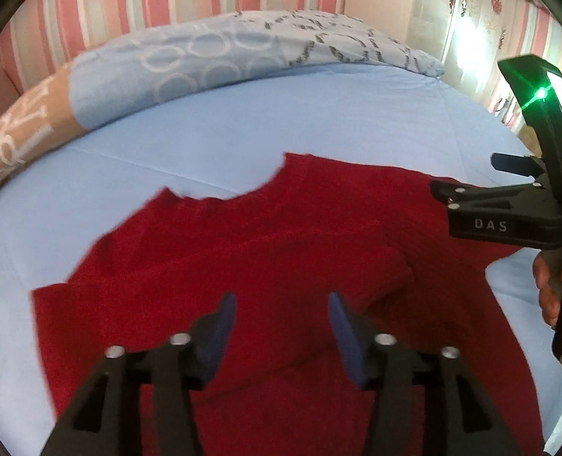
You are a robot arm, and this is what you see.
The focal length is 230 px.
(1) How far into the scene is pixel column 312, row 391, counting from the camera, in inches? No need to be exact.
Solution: 5 inches or so.
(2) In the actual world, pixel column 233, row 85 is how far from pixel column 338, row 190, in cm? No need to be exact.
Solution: Looks like 36 centimeters.
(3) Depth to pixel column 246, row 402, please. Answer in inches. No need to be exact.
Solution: Maybe 5 inches.
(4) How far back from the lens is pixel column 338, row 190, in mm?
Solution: Close to 235 millimeters.
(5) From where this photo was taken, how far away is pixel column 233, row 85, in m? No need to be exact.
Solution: About 0.42 meters from the camera.
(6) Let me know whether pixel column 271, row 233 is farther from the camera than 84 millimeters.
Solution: Yep.
